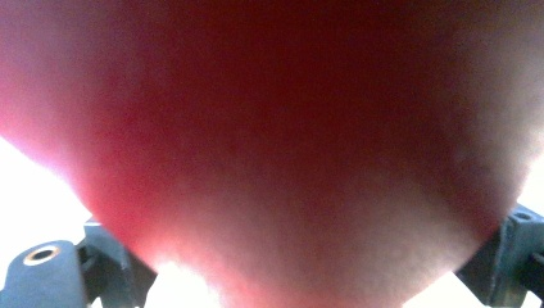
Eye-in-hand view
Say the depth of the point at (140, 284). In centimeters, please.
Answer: Relative to the camera, the point at (140, 284) sits at a depth of 7.1 cm.
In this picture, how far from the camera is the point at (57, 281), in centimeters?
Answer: The point at (57, 281) is at a depth of 5.5 cm.
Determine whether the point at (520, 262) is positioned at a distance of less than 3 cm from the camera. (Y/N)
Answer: N
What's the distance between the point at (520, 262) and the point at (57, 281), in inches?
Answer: The Euclidean distance from the point at (520, 262) to the point at (57, 281) measures 4.1 in.
